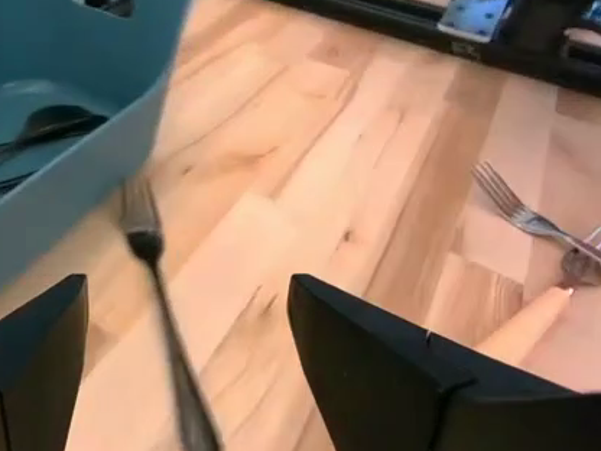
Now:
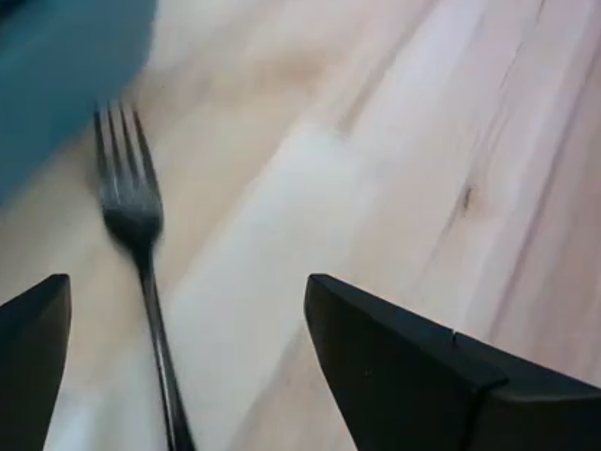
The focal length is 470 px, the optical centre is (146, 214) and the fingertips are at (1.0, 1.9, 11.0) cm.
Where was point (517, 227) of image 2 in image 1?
[377, 251]
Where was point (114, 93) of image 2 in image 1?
[134, 169]
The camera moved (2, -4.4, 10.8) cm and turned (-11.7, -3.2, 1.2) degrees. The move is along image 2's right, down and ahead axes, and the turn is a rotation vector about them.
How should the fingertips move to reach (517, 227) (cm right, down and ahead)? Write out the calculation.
In image 1: (377, 251)
Lens distortion: small
Corrected for the turn = (377, 251) rotated by (11.7, 3.2, -1.2) degrees = (412, 149)
Disparity in x = 412 - 517 = -105 px
Pixels from centre = 412 - 146 = 266 px
Depth = (focal length · move right - pixels from centre · move ahead) / disparity = (470 · 2 - 266 · 10.8) / (-105) = (940 - 2872.8) / (-105) = -1932.8 / (-105) = 18.4 cm
Right of the camera ≈ 14.8 cm
Down from the camera ≈ 0.5 cm
Offset = (right, down, depth) - fingertips = (14.8, 0.5, 18.4) - (1.0, 1.9, 11.0) = (13.8, -1.4, 7.4) cm
Would closing now pinch that exact spot? no
